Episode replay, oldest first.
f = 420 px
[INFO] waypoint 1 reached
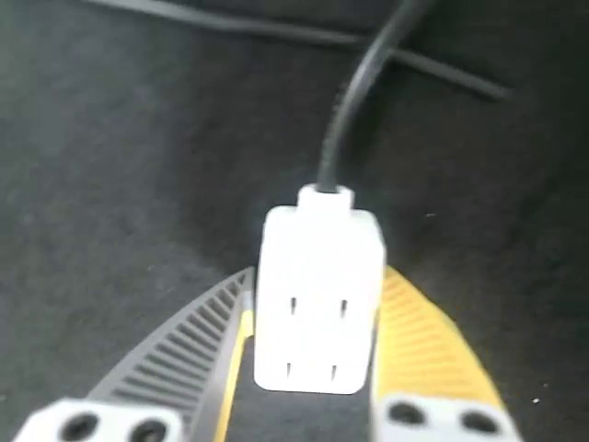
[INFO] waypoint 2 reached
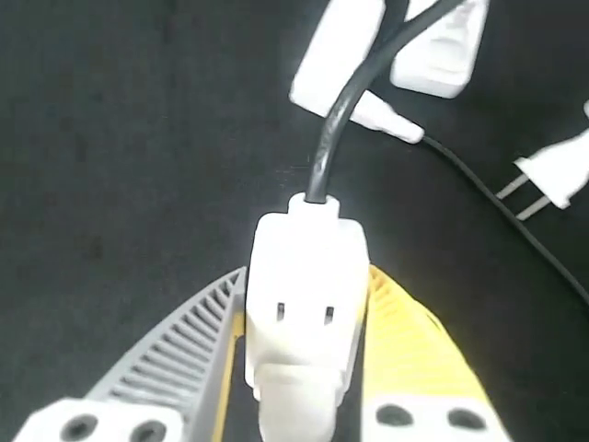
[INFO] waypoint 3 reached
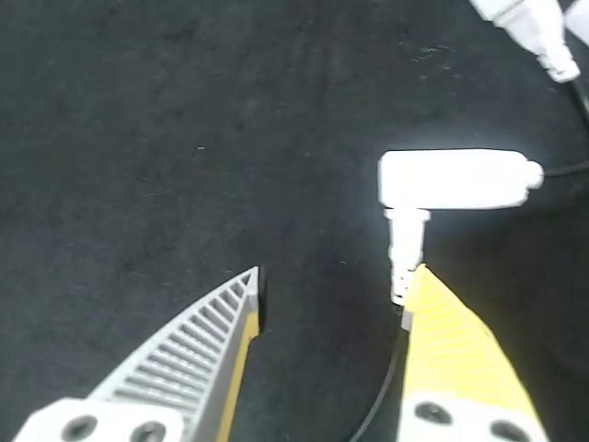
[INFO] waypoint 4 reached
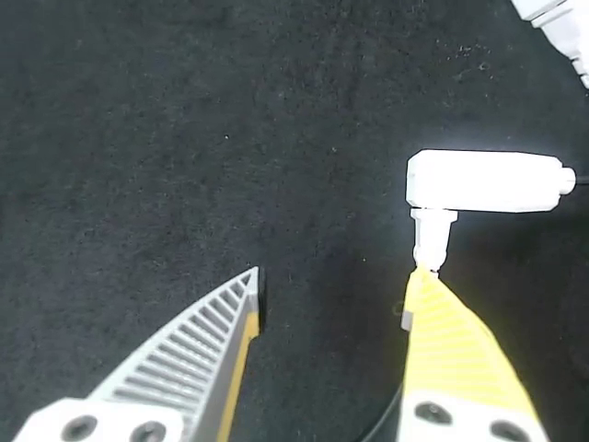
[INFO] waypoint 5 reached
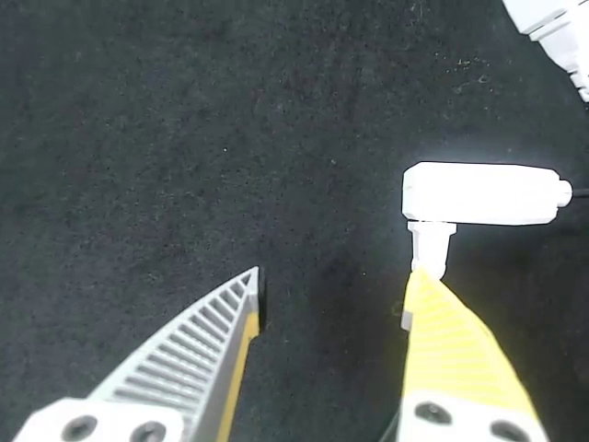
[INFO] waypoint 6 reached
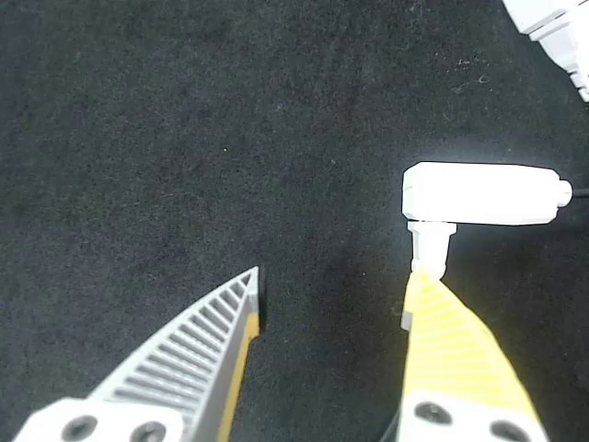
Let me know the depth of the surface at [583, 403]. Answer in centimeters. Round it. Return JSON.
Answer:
{"result_cm": 16}
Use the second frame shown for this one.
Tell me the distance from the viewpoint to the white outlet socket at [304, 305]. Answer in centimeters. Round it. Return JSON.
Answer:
{"result_cm": 11}
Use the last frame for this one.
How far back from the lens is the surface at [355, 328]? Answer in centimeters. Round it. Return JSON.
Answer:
{"result_cm": 17}
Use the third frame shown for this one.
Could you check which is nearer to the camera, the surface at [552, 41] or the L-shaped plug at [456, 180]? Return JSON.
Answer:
{"result": "L-shaped plug at [456, 180]"}
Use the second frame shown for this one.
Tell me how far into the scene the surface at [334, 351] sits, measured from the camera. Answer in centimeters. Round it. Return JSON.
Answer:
{"result_cm": 11}
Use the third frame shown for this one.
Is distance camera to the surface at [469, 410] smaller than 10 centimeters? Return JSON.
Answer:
{"result": true}
